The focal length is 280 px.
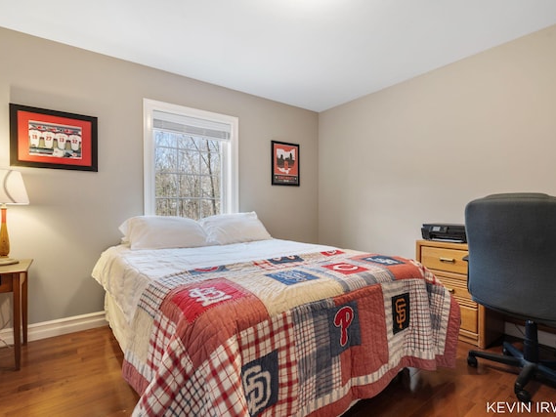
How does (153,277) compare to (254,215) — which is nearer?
(153,277)

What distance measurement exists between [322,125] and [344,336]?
3.31m

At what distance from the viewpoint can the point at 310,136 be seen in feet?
13.3

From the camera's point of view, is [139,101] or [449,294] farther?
[139,101]

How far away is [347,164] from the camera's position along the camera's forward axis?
3710mm

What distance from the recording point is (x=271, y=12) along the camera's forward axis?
1.99 meters

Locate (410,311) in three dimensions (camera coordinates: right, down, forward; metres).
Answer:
(0.74, 0.57, 1.59)

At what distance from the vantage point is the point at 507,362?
5.80 ft

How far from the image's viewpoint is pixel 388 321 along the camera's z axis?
4.85 ft

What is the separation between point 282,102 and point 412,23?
1806 millimetres

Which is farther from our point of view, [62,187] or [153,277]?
[62,187]

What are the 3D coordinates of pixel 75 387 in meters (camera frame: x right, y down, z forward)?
(-1.17, 1.03, 1.62)

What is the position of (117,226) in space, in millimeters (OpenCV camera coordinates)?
(-1474, 161, 2577)

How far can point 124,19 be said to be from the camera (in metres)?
2.03

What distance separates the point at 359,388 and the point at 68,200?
2.54 m

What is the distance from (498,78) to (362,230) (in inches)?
76.7

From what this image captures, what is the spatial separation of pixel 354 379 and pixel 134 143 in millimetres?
2604

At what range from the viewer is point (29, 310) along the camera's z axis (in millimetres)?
2215

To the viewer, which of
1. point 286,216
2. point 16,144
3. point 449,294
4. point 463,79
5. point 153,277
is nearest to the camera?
point 153,277

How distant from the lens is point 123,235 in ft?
8.48

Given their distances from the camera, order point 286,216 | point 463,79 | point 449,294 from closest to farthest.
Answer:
point 449,294, point 463,79, point 286,216

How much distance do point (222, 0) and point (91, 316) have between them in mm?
2708

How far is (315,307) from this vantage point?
119 cm
